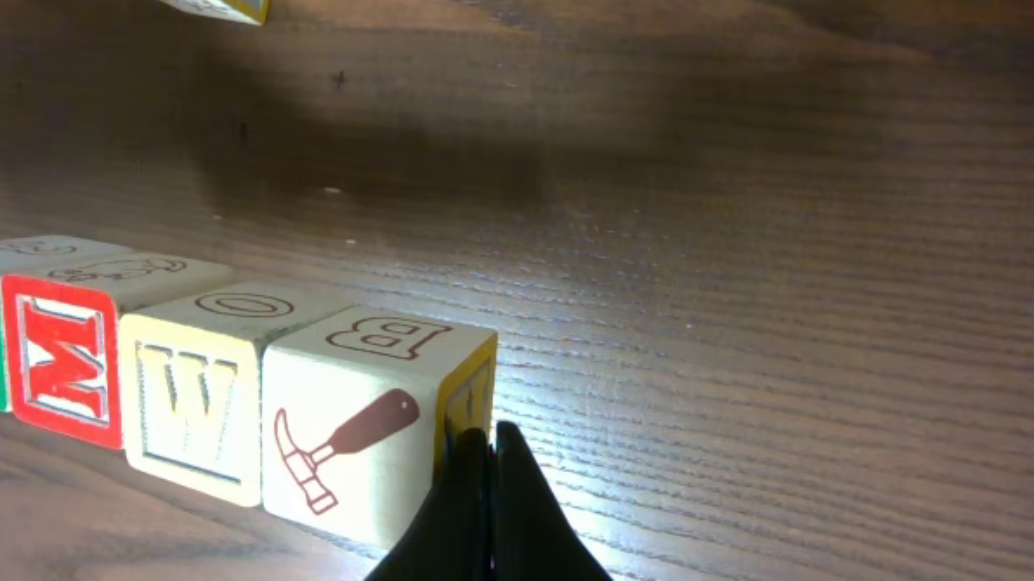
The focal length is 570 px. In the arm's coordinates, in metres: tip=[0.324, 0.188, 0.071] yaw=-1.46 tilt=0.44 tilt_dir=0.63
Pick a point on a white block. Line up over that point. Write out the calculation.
White block: pixel (349, 443)
Spot straight below the gripper: (534, 368)
Gap right in the image ≈ -0.016 m
Gap up in the image ≈ 0.008 m (measured in the arm's xy plane; from this camera angle, the point appears below the landing spot)
Image right, in the arm's axes = (cos(yaw), sin(yaw)) = (cos(-1.46), sin(-1.46)) = (0.111, -0.994)
Image up, in the arm's axes = (-sin(yaw), cos(yaw)) = (0.994, 0.111)
Move = gap right × image right + gap up × image up = -0.016 × (0.111, -0.994) + 0.008 × (0.994, 0.111) = (0.006, 0.017) m
Target = tip + move = (0.324, 0.188) + (0.006, 0.017) = (0.330, 0.205) m
Distance to move = √(0.006² + 0.017²) = 0.018 m
Lined up before the move (within 0.02 m)? 0.018 < 0.02, so yes
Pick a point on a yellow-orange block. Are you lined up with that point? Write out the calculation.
Yellow-orange block: pixel (193, 399)
Spot straight below the gripper: (534, 368)
Gap right in the image ≈ -0.046 m
Gap up in the image ≈ 0.012 m (measured in the arm's xy plane; from this camera angle, the point appears below the landing spot)
Image right, in the arm's axes = (cos(yaw), sin(yaw)) = (cos(-1.46), sin(-1.46)) = (0.111, -0.994)
Image up, in the arm's axes = (-sin(yaw), cos(yaw)) = (0.994, 0.111)
Move = gap right × image right + gap up × image up = -0.046 × (0.111, -0.994) + 0.012 × (0.994, 0.111) = (0.007, 0.047) m
Target = tip + move = (0.324, 0.188) + (0.007, 0.047) = (0.331, 0.235) m
Distance to move = √(0.007² + 0.047²) = 0.048 m
Lined up (within 0.02 m)? 0.048 ≥ 0.02, so no
